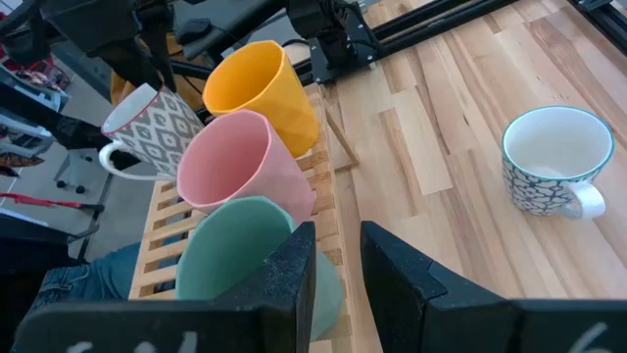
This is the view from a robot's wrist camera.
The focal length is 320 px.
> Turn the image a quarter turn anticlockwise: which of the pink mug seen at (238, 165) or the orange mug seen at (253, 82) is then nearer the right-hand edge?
The pink mug.
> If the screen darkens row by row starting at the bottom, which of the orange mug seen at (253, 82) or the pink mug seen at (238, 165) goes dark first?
The pink mug.
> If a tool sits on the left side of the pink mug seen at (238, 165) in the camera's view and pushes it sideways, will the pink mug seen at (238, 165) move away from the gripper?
No.
